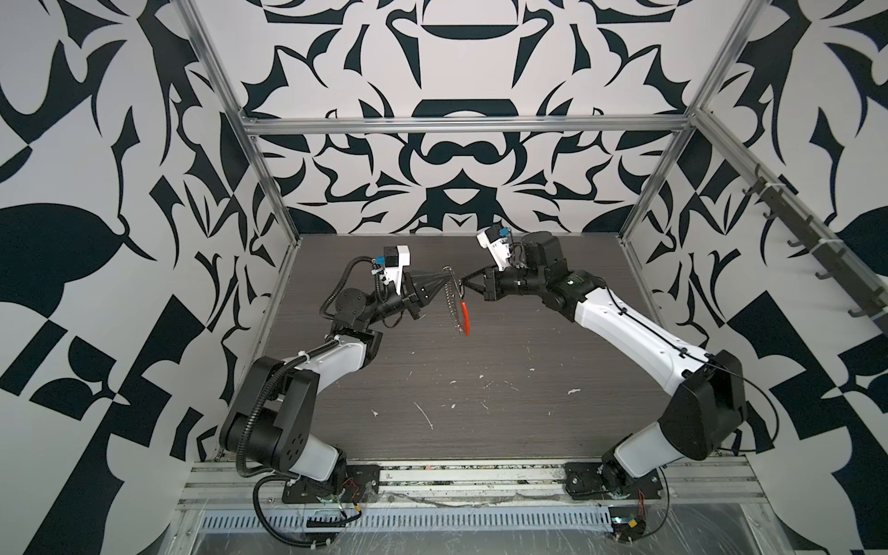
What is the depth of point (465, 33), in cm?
80.8
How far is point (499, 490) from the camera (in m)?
0.75
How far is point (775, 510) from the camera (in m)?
0.72
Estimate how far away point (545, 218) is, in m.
1.25
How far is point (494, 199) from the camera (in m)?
1.18
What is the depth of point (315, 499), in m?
0.73
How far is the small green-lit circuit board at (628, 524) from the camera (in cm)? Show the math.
Edges: (610, 524), (645, 523)
True size ≈ 7.1 cm
Size in pixels = √((645 - 610)² + (524 - 523)²) = 35 px
Focal length ≈ 350 px
Depth = focal length × true size / size in pixels = 350 × 7.1 / 35 = 71.0 cm
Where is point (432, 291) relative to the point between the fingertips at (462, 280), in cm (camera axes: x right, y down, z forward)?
-6.4, 1.9, -6.3
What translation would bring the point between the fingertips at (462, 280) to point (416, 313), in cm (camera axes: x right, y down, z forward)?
-9.6, 6.1, -9.1
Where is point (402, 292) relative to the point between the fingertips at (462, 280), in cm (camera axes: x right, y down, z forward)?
-12.2, 1.8, -10.4
